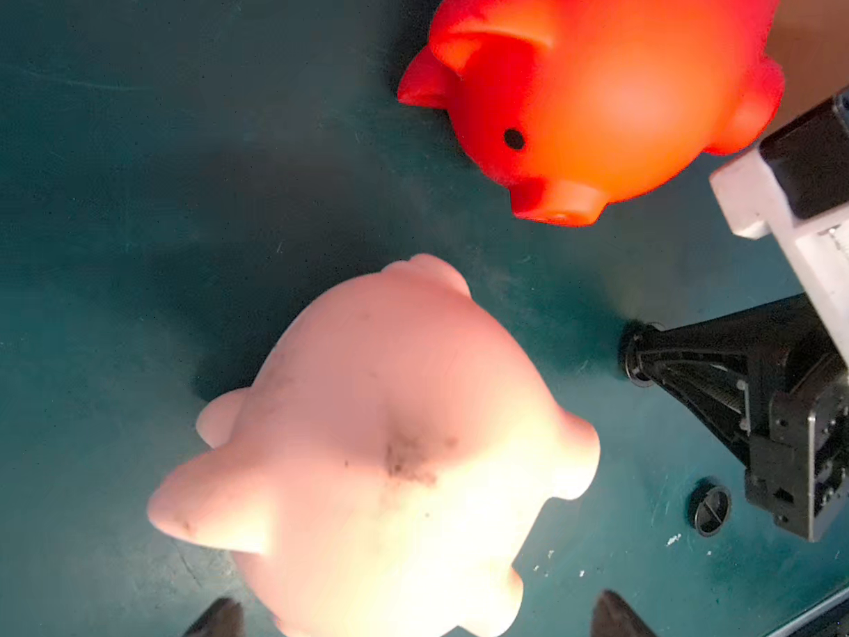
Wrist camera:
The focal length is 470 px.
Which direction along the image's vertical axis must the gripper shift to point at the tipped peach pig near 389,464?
To line up on the tipped peach pig near 389,464, the camera view shows the gripper should go up.
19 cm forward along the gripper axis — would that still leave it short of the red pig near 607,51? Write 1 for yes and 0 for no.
0
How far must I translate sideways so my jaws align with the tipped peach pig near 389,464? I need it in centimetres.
The arm's lateral step to align the jaws with the tipped peach pig near 389,464 is 0.6 cm to the left.
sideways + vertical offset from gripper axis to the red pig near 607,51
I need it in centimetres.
The alignment correction needed for the red pig near 607,51 in the tool frame is 5.2 cm to the right and 9.1 cm up.
